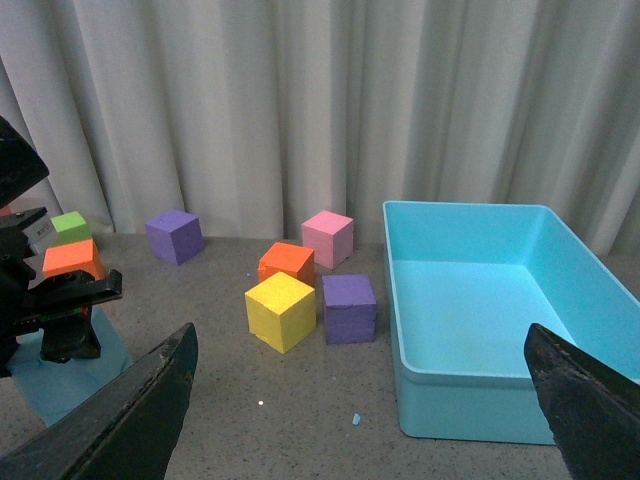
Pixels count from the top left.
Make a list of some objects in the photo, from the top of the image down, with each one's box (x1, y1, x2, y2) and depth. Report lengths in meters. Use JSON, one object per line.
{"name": "gray curtain", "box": [0, 0, 640, 254], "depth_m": 0.607}
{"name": "blue plastic bin", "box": [384, 201, 640, 444], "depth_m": 0.579}
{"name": "purple cube", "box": [145, 210, 204, 265], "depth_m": 0.614}
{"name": "pink cube", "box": [302, 210, 354, 269], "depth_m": 0.602}
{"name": "green cube", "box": [51, 211, 92, 246], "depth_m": 0.627}
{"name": "orange cube", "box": [43, 239, 106, 280], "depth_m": 0.551}
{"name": "orange cube", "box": [258, 242, 315, 287], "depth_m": 0.526}
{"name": "yellow cube", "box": [245, 272, 316, 354], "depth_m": 0.442}
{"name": "purple cube", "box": [322, 274, 377, 344], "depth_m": 0.454}

